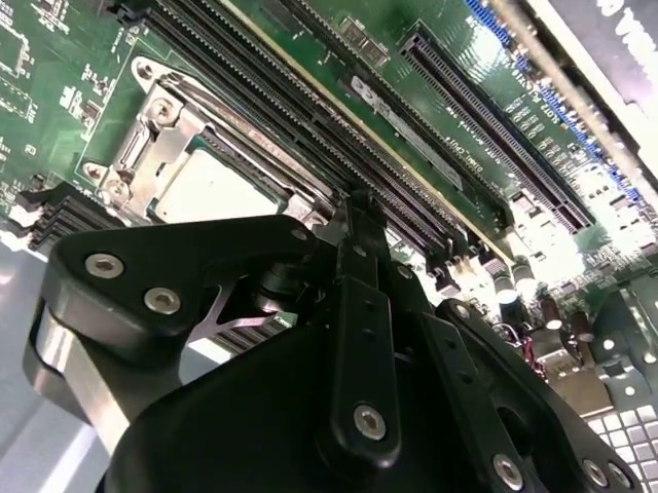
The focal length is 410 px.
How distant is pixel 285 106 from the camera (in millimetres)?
136

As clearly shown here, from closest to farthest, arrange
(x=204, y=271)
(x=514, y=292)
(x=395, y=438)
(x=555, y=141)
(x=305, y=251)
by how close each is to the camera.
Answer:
(x=395, y=438), (x=204, y=271), (x=305, y=251), (x=555, y=141), (x=514, y=292)

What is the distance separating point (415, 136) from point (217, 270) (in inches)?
3.21

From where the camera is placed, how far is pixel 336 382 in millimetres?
68

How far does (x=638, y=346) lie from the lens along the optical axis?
0.524 feet

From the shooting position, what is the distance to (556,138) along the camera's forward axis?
13.1cm

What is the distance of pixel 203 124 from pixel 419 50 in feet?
0.251

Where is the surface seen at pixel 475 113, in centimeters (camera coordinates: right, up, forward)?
(4.4, 3.9, 12.1)

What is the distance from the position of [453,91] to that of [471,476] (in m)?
0.098

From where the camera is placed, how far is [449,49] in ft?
0.394

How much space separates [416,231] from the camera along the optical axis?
0.160m

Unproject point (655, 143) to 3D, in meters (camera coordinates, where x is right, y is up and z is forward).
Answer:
(0.049, 0.015, 0.061)

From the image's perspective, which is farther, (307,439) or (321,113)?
(321,113)

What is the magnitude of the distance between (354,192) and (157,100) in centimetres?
7.6

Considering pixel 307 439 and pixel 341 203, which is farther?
pixel 341 203

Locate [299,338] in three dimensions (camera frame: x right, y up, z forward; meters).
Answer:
(-0.006, -0.019, 0.083)

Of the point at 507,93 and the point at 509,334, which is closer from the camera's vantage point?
the point at 507,93

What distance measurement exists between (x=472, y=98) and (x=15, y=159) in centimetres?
18.5

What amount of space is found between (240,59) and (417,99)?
5.8 cm

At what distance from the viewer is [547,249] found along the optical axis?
0.159 m

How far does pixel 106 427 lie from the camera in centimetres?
6.6

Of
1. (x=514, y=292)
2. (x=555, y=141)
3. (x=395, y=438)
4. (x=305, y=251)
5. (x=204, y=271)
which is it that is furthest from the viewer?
(x=514, y=292)

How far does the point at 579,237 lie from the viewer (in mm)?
154
